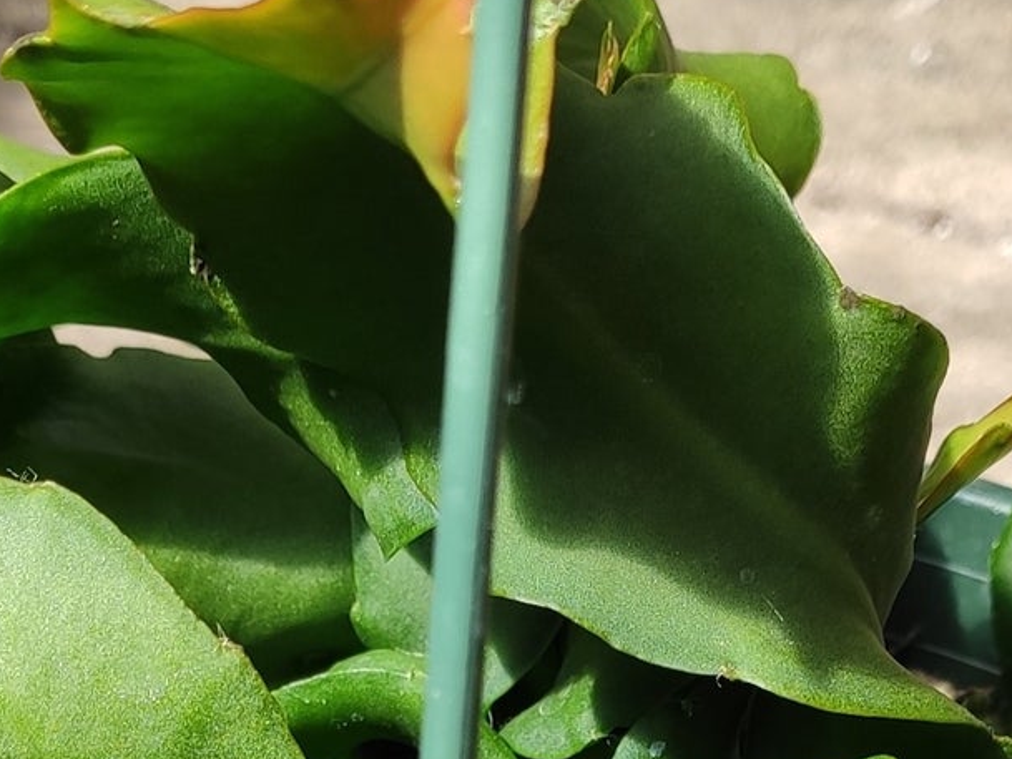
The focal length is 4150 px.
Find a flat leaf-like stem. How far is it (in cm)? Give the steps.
Position in the image: (627, 346)
Opposite edges: (60, 14), (967, 723)
Size in the image = sqrt((967 - 60)^2 + (723 - 14)^2) = 1151 px
Actual size ≈ 10.3 cm
Distance from the camera = focal length * actual size / size in the image = 4150 * 10.3 / 1151 = 37.1 cm
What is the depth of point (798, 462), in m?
0.384
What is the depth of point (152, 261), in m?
0.387
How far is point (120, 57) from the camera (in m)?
0.341
